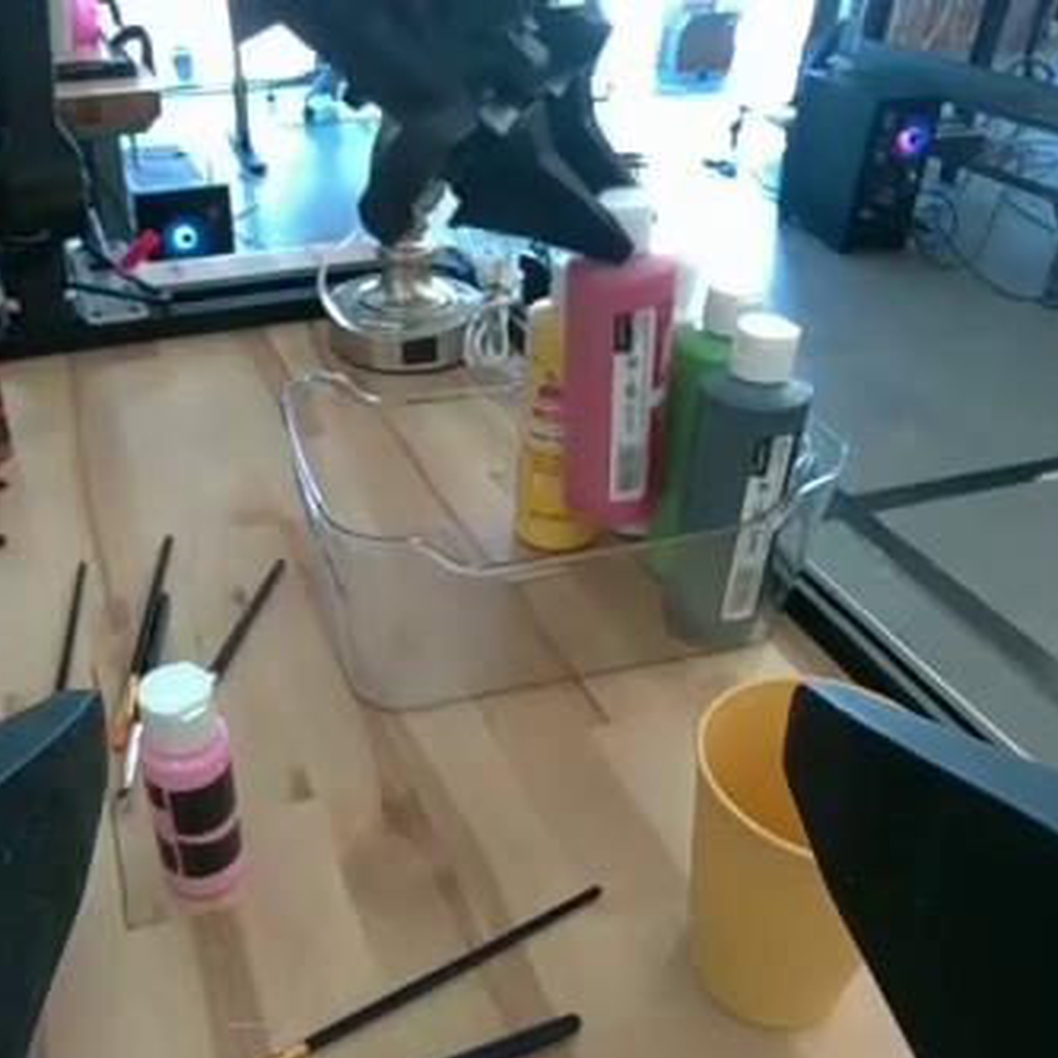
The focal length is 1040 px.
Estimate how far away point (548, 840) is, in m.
0.433
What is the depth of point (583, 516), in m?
0.567
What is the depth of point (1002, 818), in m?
0.077
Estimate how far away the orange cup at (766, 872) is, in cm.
36.6
